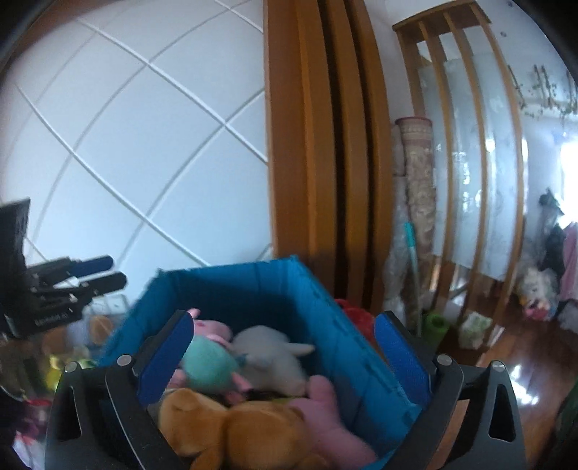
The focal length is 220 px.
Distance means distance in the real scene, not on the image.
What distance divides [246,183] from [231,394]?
63.1 centimetres

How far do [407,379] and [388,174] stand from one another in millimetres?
830

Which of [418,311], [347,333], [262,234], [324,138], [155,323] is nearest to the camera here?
[347,333]

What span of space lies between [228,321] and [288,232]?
33.3 cm

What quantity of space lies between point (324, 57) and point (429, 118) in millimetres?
766

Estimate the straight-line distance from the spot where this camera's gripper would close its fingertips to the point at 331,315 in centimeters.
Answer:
23.6

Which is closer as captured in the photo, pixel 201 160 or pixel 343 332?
pixel 343 332

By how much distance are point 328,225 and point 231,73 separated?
2.121 feet

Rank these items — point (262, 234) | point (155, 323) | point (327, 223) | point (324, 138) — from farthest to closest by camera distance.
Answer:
point (262, 234) → point (327, 223) → point (324, 138) → point (155, 323)

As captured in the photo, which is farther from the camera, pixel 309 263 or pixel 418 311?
pixel 418 311

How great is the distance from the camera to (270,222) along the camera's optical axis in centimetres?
78.8

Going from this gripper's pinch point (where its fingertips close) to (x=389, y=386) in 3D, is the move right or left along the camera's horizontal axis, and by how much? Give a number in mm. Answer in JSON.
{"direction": "right", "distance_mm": 109}

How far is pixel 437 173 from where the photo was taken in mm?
922

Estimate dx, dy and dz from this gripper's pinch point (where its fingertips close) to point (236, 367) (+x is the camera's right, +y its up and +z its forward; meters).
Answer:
(-0.078, -0.156, 0.184)

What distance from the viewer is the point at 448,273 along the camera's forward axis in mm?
993

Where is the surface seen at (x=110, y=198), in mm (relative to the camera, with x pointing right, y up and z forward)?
(-585, 163, 562)

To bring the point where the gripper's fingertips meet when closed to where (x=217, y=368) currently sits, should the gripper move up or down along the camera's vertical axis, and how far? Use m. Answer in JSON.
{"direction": "down", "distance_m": 0.143}

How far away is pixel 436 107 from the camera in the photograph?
0.829 meters

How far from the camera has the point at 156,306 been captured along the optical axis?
48.5cm

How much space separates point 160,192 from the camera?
24.83 inches

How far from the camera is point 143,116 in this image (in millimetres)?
533

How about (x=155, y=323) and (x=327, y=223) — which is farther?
(x=327, y=223)

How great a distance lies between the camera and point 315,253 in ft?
2.369

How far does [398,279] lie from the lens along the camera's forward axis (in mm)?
892

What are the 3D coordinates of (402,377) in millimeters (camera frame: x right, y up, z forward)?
(51, -57, 75)

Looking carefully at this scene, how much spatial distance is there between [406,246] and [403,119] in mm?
575

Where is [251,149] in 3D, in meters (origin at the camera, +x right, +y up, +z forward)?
(-0.115, 0.331, 0.702)
